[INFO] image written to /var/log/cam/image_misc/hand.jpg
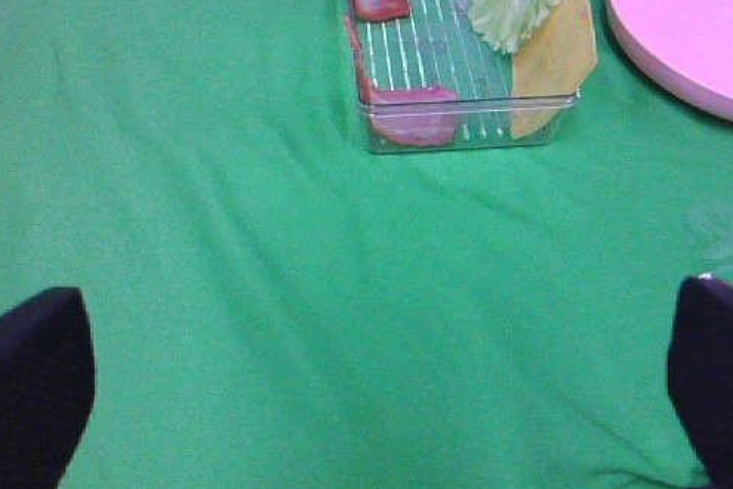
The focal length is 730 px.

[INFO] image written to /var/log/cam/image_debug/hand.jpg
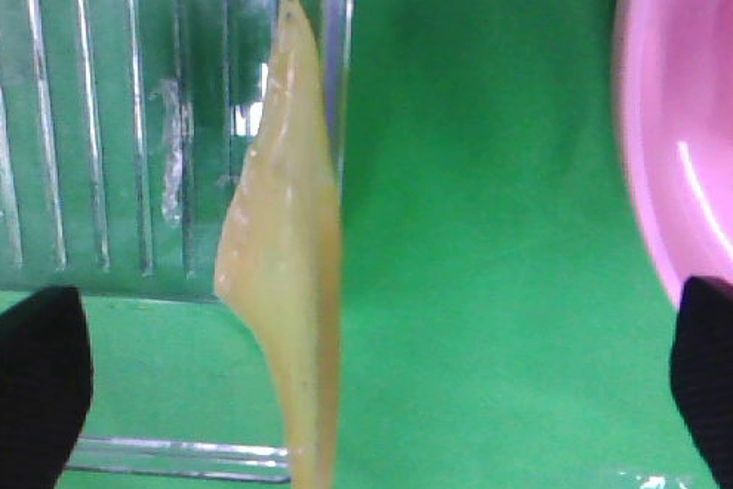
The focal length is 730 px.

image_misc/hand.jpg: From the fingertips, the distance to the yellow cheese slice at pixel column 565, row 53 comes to 36 cm.
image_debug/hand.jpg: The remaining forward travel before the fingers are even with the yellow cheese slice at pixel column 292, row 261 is 3 cm.
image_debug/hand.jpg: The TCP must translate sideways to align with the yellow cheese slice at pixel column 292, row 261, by 2 cm left.
